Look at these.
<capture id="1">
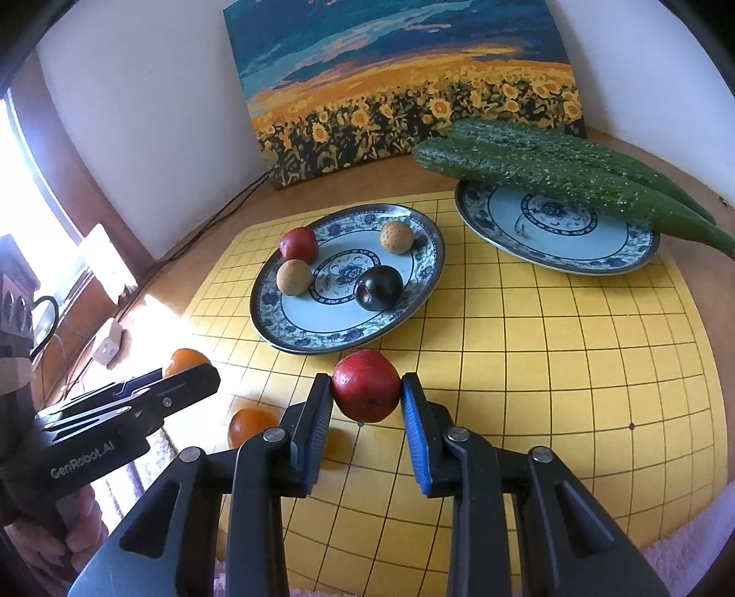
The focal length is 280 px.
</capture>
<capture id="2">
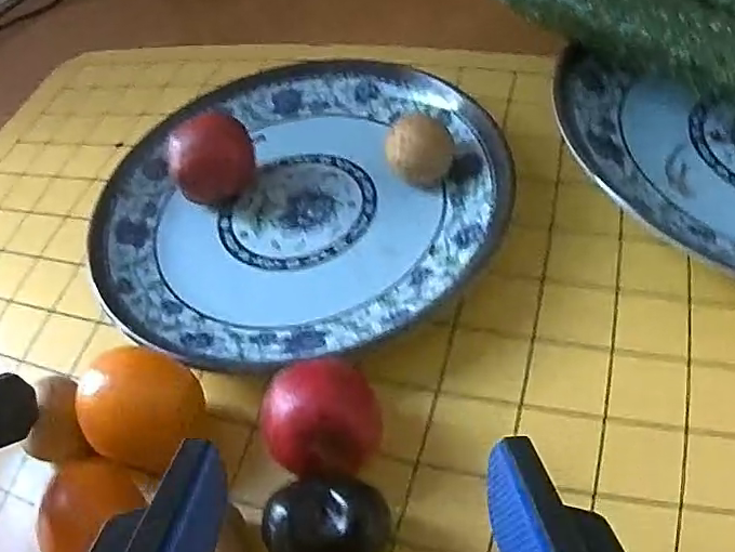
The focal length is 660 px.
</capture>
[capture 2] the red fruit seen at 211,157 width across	31 millimetres
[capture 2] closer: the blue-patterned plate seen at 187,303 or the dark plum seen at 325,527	The dark plum
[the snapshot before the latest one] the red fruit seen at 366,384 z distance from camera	107 millimetres
